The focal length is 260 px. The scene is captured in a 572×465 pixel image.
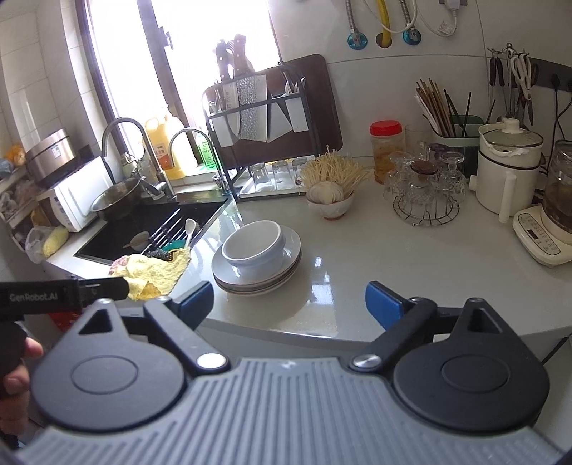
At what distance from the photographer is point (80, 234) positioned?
1031 mm

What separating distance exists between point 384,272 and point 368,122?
0.48m

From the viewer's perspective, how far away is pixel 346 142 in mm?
805

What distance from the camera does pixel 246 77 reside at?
61.3cm

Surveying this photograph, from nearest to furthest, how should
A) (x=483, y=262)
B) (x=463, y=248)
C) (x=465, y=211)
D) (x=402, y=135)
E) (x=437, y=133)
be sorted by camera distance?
(x=483, y=262) < (x=463, y=248) < (x=465, y=211) < (x=437, y=133) < (x=402, y=135)

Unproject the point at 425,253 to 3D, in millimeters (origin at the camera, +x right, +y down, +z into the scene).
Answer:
(272, 67, 478)

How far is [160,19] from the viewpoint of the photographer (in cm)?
79.6

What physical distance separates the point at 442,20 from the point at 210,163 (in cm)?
100.5

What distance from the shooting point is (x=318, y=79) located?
67.9 centimetres

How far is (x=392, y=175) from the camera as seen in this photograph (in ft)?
1.90

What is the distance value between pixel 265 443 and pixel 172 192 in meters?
1.13

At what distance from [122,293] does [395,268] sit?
1.472ft

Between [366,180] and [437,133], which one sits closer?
[437,133]

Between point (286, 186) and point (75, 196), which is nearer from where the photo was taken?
point (286, 186)

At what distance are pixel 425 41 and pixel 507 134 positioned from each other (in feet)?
1.14

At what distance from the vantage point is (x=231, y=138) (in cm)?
73.6

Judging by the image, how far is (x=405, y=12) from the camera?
49.4 cm

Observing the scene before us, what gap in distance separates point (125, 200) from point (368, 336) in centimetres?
110.0

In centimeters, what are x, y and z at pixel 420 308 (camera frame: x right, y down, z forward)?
(4.6, 3.1, 8.1)

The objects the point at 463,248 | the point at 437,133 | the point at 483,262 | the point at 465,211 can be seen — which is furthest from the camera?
the point at 437,133

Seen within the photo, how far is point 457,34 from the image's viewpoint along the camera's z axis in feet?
1.61

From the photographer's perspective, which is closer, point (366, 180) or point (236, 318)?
point (236, 318)

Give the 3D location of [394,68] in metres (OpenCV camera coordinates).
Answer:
(0.300, -0.431, 0.625)
